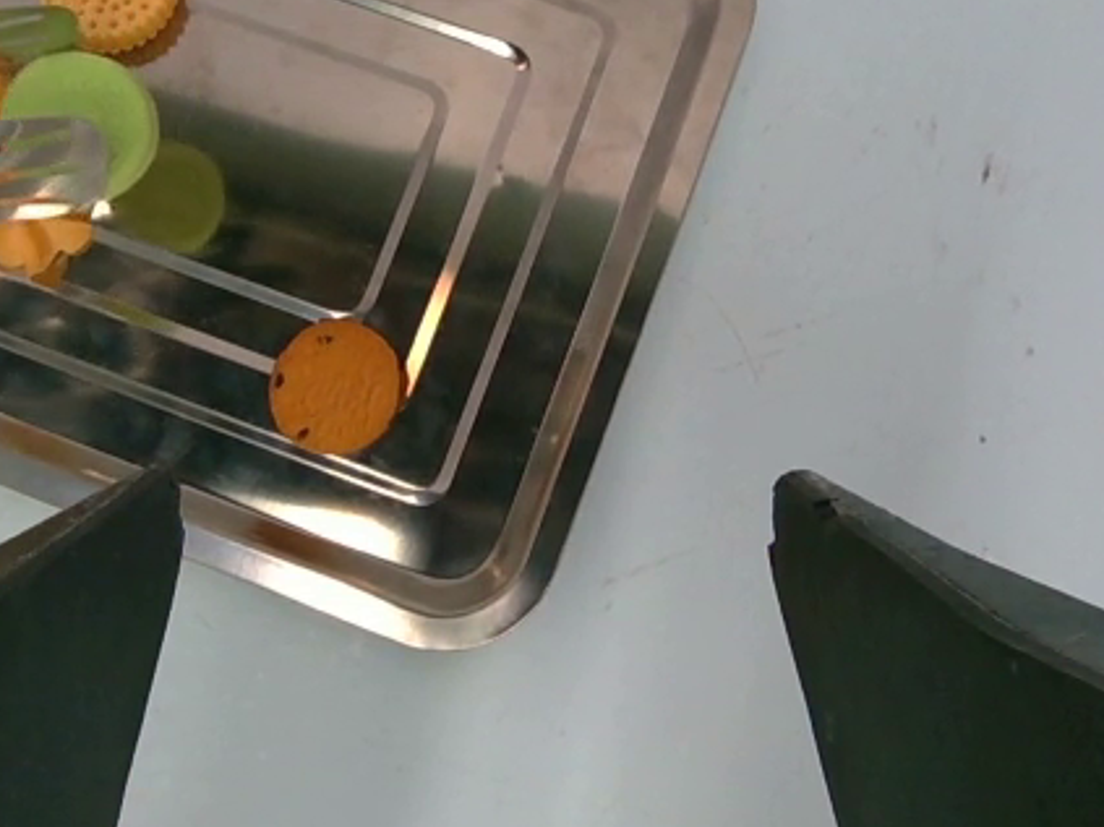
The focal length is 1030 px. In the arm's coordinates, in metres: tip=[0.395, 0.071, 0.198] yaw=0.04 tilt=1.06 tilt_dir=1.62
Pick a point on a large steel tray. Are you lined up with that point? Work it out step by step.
Large steel tray: at (677, 110)
Going straight down, the gripper lands at: (488, 529)
Error right in the image ≈ 0.064 m
Error up in the image ≈ 0.137 m
Image right, in the arm's axes = (cos(yaw), sin(yaw)) = (cos(0.04), sin(0.04)) = (0.999, 0.040)
Image up, in the arm's axes = (-sin(yaw), cos(yaw)) = (-0.040, 0.999)
Move = error right × image right + error up × image up = 0.064 × (0.999, 0.040) + 0.137 × (-0.040, 0.999) = (0.058, 0.139) m
Target = tip + move = (0.395, 0.071) + (0.058, 0.139) = (0.453, 0.210) m
Length of the move = √(0.058² + 0.139²) = 0.151 m
Lined up (within 0.02 m)? 0.151 ≥ 0.02, so no
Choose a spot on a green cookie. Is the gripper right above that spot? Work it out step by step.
Green cookie: at (82, 110)
Going straight down, the gripper lands at: (488, 529)
Error right in the image ≈ -0.123 m
Error up in the image ≈ 0.125 m
Image right, in the arm's axes = (cos(yaw), sin(yaw)) = (cos(0.04), sin(0.04)) = (0.999, 0.040)
Image up, in the arm's axes = (-sin(yaw), cos(yaw)) = (-0.040, 0.999)
Move = error right × image right + error up × image up = -0.123 × (0.999, 0.040) + 0.125 × (-0.040, 0.999) = (-0.128, 0.120) m
Target = tip + move = (0.395, 0.071) + (-0.128, 0.120) = (0.267, 0.191) m
Length of the move = √((-0.128)² + 0.120²) = 0.175 m
Lined up (within 0.02 m)? 0.175 ≥ 0.02, so no
